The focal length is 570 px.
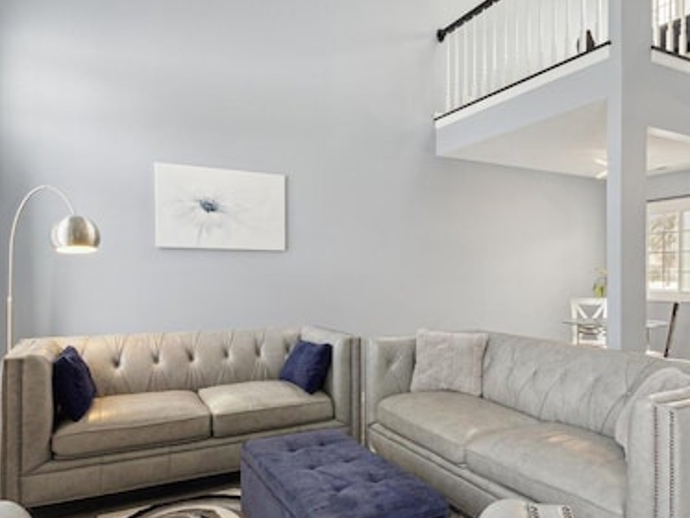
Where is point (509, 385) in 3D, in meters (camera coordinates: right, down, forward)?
(0.95, 0.73, 3.18)

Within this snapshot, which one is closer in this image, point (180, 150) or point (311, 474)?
point (311, 474)

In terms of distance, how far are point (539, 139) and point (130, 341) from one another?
3.58 meters

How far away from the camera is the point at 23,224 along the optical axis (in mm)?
4422

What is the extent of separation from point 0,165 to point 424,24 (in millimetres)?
3853

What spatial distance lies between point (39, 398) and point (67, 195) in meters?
1.87

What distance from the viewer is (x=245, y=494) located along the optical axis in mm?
2662

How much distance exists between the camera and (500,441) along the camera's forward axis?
248 centimetres

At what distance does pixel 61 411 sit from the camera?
3277 mm

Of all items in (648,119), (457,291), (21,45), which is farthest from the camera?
(457,291)

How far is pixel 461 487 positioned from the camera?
266 cm

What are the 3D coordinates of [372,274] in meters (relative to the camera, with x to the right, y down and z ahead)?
(0.29, 0.15, 5.50)

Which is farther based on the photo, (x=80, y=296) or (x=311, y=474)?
(x=80, y=296)

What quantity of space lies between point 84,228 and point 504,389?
2.53 metres

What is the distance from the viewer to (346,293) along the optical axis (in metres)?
5.39

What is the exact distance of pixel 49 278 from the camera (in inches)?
176

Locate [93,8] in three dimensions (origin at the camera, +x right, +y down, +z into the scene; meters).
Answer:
(-1.80, -1.84, 4.63)

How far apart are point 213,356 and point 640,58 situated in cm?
351

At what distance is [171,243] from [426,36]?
3.23m

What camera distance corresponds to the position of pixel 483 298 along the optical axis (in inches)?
238

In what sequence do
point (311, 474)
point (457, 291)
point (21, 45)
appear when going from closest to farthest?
point (311, 474) < point (21, 45) < point (457, 291)

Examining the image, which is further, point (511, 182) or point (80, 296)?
point (511, 182)

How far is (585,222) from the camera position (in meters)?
6.62
